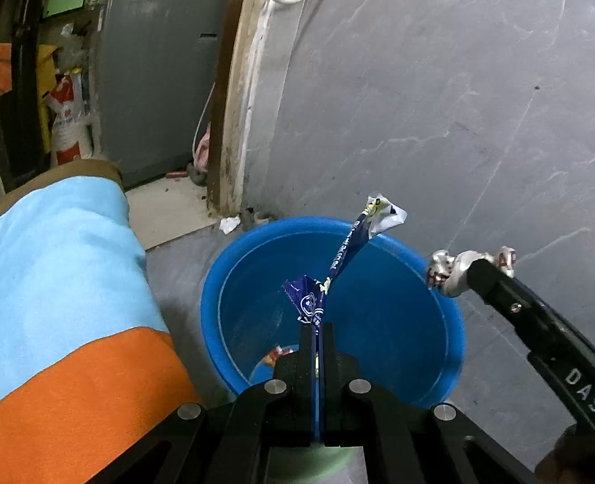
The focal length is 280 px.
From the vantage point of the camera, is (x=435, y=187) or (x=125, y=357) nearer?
(x=125, y=357)

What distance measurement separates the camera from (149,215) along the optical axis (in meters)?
0.899

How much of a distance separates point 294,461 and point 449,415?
44.4 cm

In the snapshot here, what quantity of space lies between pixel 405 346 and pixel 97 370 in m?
0.332

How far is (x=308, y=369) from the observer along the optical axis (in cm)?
8.7

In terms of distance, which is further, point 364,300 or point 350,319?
point 350,319

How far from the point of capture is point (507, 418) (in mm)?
439

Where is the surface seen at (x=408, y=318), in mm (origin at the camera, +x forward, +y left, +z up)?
(320, -140, -95)

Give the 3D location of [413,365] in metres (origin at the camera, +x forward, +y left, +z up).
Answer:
(0.281, -0.136, -0.144)

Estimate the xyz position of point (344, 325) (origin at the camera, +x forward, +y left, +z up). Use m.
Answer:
(0.427, -0.075, -0.134)

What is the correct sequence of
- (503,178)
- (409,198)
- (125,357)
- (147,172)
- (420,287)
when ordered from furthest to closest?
(147,172) > (409,198) > (503,178) > (420,287) > (125,357)

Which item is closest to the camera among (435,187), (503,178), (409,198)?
(503,178)

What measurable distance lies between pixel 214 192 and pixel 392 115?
0.652 meters

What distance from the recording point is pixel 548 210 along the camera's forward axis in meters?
0.317

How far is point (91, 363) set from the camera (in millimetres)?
74

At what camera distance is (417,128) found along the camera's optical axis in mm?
472

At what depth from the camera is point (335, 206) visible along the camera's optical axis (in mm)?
717

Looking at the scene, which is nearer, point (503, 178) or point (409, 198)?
point (503, 178)

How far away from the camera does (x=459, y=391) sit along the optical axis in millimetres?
550

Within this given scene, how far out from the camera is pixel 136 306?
0.329 ft

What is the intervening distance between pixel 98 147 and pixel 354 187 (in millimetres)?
1184

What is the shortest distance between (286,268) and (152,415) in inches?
12.03

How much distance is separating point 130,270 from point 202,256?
74.7cm
